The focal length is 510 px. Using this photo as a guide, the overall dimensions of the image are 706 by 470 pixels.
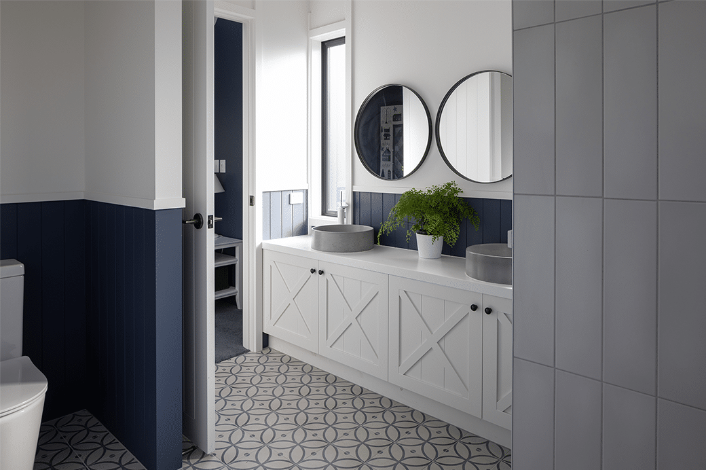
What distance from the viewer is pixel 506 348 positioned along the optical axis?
2217 mm

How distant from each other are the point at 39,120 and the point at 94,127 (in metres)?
0.24

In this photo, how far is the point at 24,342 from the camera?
7.88ft

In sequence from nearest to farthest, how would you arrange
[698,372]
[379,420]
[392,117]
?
1. [698,372]
2. [379,420]
3. [392,117]

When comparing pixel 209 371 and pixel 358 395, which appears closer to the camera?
pixel 209 371

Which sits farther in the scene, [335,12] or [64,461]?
[335,12]

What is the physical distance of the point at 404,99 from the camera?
10.0 ft

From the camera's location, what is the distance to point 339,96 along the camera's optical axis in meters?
3.63

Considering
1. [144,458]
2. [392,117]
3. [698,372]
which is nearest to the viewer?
[698,372]

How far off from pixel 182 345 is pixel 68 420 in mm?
810

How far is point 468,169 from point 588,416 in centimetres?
191

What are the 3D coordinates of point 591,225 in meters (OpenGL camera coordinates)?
(0.46, 0.02, -0.98)

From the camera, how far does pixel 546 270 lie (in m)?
1.05

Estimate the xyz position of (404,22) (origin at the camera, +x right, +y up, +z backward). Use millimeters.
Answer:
(306, 1252, -3010)

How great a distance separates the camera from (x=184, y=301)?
7.64 feet

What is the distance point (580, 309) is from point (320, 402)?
201 cm

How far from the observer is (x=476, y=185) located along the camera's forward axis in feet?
9.02

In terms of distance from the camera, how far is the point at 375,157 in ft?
10.7

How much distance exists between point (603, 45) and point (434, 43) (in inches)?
81.5

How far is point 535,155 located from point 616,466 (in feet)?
2.06

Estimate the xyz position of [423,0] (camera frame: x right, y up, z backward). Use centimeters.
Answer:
(40, 133, -290)

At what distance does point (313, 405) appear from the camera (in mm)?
2729

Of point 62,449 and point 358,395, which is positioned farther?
point 358,395
